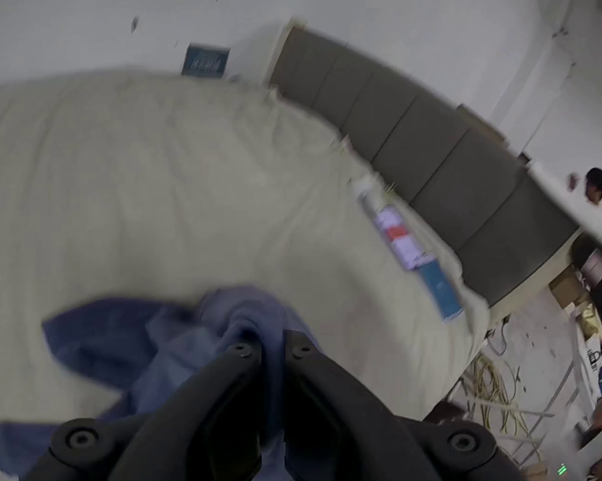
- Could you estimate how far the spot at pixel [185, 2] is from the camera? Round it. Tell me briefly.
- It's roughly 0.60 m from the lens.
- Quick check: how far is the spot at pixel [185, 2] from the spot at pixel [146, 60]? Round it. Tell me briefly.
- Looks like 0.26 m.
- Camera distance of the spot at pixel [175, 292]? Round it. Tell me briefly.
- Approximately 0.29 m.
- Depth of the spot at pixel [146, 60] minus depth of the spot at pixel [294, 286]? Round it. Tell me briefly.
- Around 0.31 m deeper.
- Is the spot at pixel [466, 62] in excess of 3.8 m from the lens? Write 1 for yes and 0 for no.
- 0
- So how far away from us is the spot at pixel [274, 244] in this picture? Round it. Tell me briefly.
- About 0.41 m.
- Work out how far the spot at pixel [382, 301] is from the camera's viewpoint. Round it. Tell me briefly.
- About 0.43 m from the camera.
